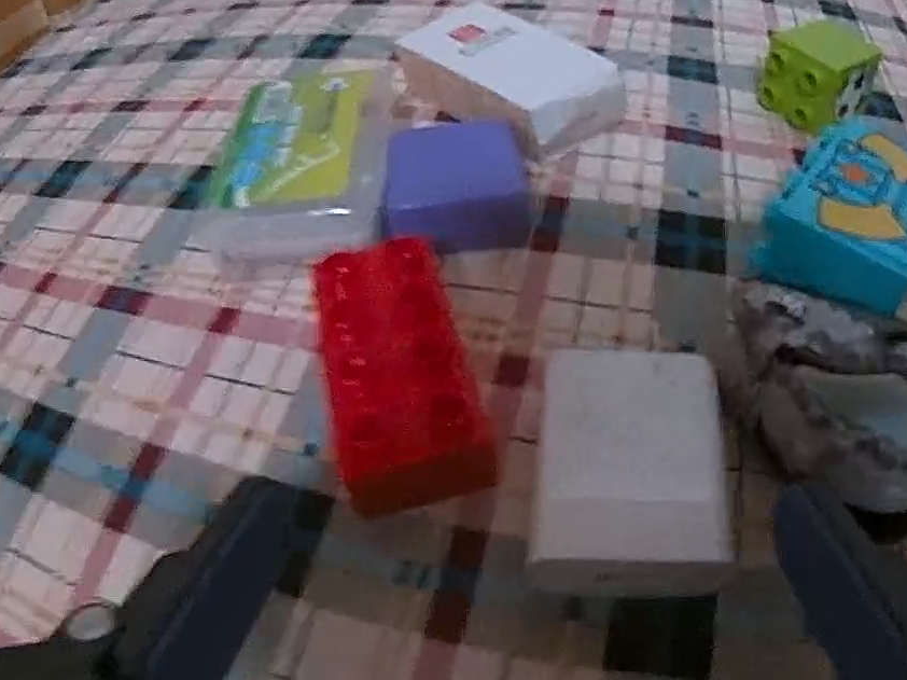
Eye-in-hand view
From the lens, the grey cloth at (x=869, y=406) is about 0.11 meters away.
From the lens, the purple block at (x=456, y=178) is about 0.18 meters away.
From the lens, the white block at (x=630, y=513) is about 0.11 meters away.
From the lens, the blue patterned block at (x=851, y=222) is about 0.15 meters away.
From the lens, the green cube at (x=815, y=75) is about 0.21 meters away.
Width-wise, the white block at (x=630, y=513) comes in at 0.03 meters.
